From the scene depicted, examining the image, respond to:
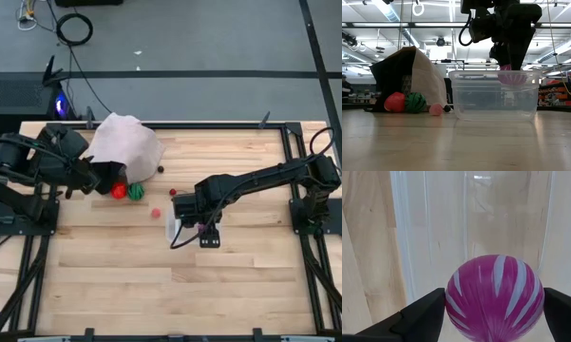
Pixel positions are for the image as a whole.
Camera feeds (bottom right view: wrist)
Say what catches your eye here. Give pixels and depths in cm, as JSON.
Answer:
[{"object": "magenta striped ball", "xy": [495, 303], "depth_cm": 8.4}]

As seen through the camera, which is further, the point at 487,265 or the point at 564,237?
the point at 564,237

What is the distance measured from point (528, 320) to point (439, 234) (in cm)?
13.1

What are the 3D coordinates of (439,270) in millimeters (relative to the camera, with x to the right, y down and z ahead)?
(-18, 16, 207)

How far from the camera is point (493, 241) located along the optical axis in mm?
183

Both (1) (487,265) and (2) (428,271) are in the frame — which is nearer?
(1) (487,265)

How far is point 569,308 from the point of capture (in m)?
0.07

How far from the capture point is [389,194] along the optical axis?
0.19 meters

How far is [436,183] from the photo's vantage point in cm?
17.9

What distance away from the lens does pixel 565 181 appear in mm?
154

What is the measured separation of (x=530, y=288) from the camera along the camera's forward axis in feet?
0.28

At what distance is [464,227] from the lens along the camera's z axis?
0.19m

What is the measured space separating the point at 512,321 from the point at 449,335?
0.17m

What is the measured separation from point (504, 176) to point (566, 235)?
0.08 metres

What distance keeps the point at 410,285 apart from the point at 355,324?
4.06 inches

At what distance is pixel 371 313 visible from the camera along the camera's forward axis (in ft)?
0.81

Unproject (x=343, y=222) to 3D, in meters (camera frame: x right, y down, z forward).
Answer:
(-0.117, -0.036, 0.213)

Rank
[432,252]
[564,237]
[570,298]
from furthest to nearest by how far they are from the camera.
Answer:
[432,252]
[564,237]
[570,298]
